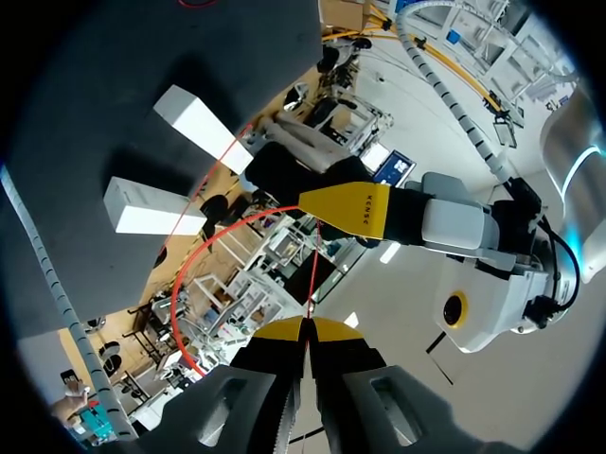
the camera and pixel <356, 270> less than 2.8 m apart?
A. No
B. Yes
A.
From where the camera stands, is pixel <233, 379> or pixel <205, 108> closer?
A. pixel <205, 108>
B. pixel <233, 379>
B.
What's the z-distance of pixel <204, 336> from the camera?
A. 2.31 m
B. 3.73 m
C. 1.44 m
A.
